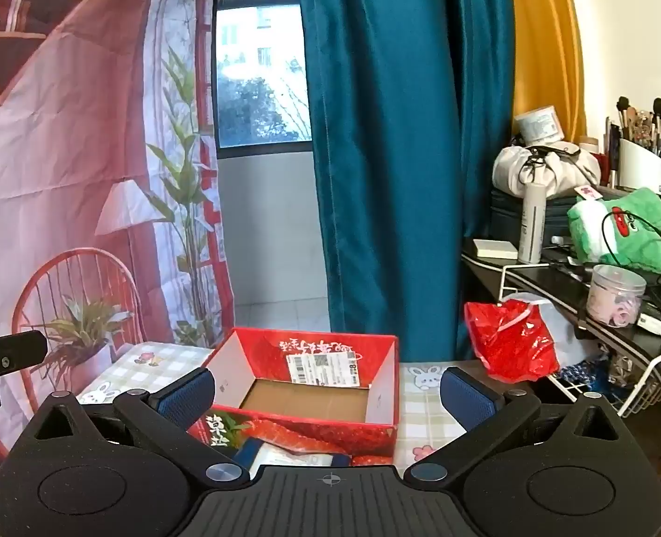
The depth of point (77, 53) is 0.52 m.
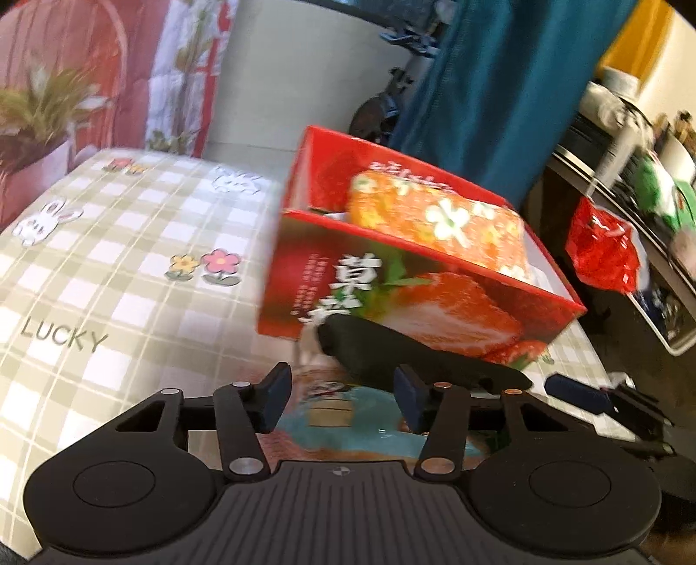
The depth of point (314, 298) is 0.25 m.
